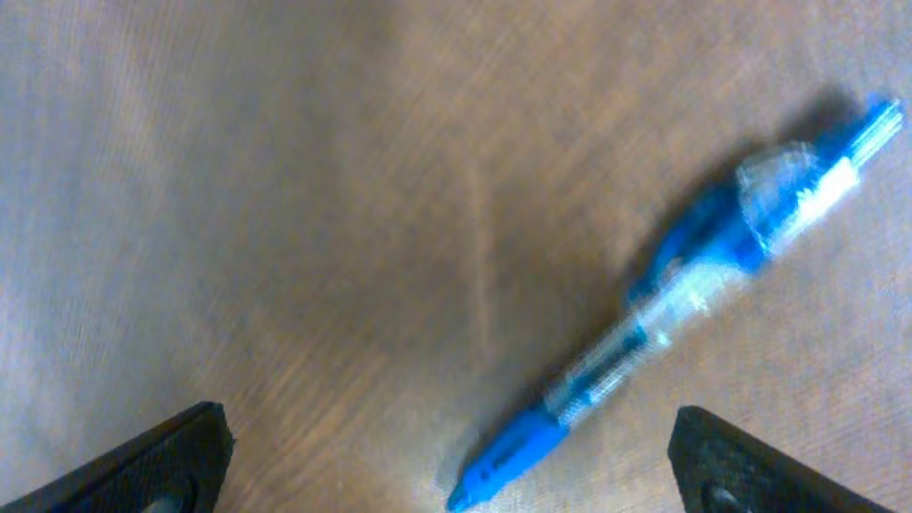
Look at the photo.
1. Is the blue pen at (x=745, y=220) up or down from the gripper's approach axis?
up
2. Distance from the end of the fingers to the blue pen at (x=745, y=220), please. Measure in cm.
6.9 cm
